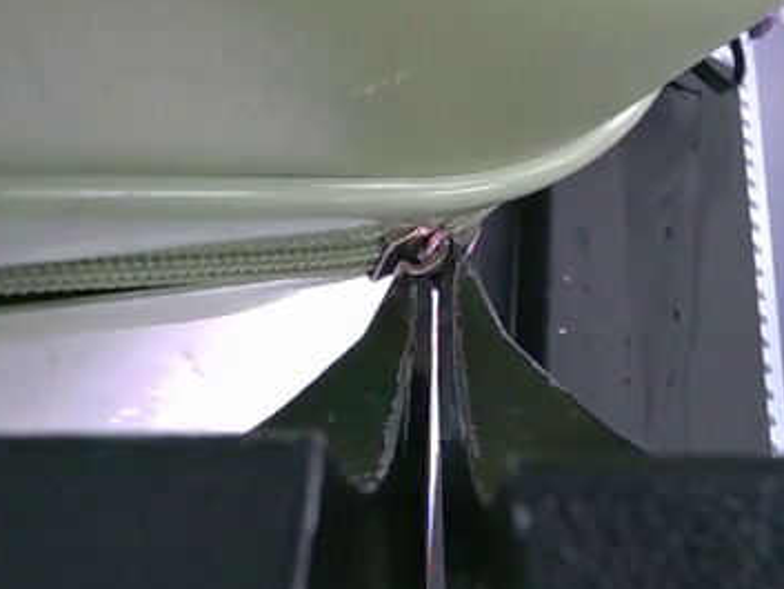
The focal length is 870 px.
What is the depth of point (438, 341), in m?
0.11
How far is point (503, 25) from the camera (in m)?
0.10
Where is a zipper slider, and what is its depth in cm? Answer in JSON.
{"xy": [418, 252], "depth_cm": 13.6}
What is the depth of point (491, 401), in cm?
8.8
